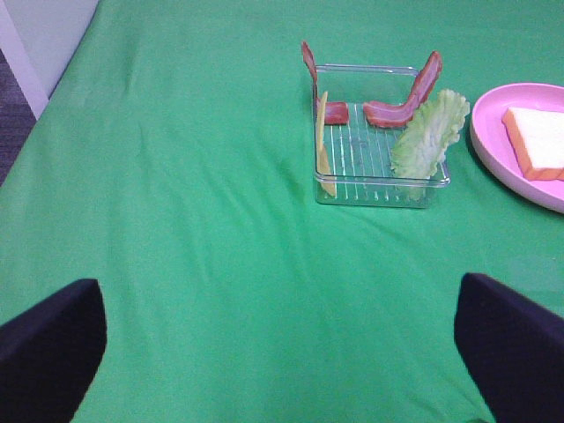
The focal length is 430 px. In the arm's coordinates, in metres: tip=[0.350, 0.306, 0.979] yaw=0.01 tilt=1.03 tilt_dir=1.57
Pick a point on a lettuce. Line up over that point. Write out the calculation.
Lettuce: at (435, 125)
Going straight down, the gripper lands: below the picture
Error right in the picture ≈ 0.173 m
Error up in the picture ≈ 0.286 m
Picture right, in the arm's axes = (cos(yaw), sin(yaw)) = (cos(0.01), sin(0.01)) = (1.000, 0.010)
Picture up, in the arm's axes = (-sin(yaw), cos(yaw)) = (-0.010, 1.000)
Move = error right * picture right + error up * picture up = 0.173 * (1.000, 0.010) + 0.286 * (-0.010, 1.000) = (0.170, 0.288) m
Goal = tip + move = (0.350, 0.306) + (0.170, 0.288) = (0.520, 0.594) m
Length of the move = sqrt(0.170^2 + 0.288^2) = 0.334 m
Already lined up (within 0.02 m)? 0.334 >= 0.02, so no
